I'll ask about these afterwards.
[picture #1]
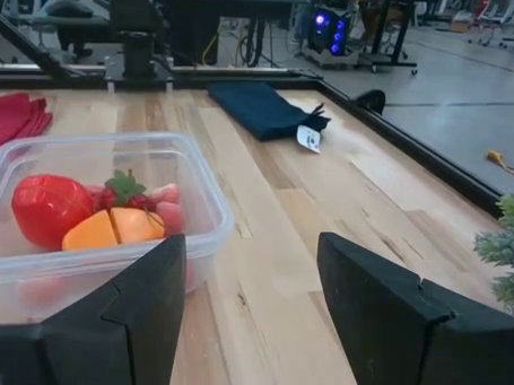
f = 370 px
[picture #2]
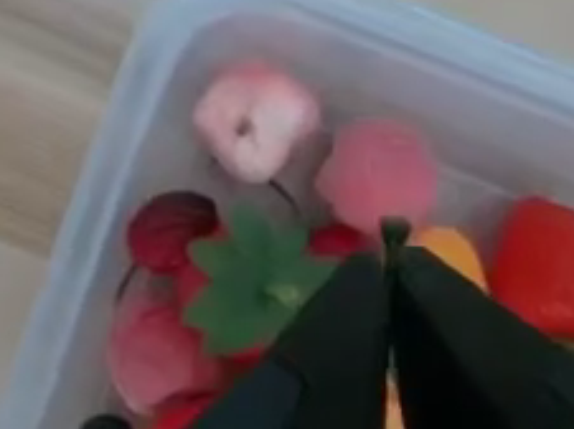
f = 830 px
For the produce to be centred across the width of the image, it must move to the left.
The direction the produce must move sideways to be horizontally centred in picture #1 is right.
